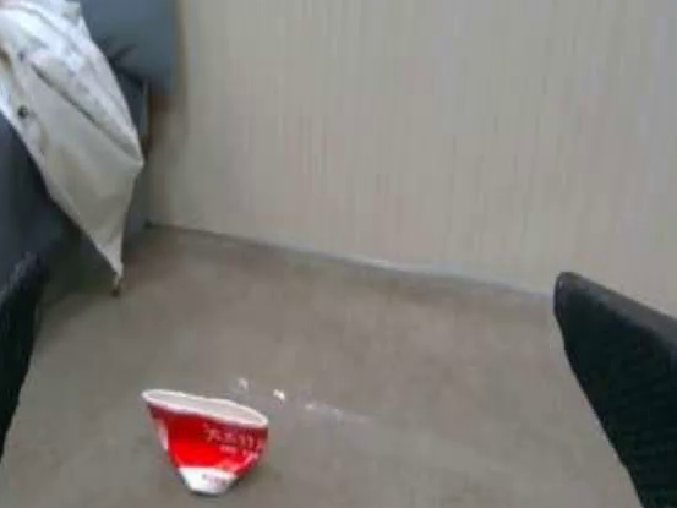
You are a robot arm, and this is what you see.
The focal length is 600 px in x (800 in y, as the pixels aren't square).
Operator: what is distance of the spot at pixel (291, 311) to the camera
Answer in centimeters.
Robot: 106 cm
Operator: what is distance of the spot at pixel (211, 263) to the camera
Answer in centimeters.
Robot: 120 cm
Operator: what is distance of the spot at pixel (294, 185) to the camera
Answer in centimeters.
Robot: 123 cm
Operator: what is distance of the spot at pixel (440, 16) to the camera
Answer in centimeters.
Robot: 110 cm
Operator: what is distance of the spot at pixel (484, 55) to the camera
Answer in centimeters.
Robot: 110 cm
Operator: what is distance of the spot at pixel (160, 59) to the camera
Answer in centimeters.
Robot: 115 cm
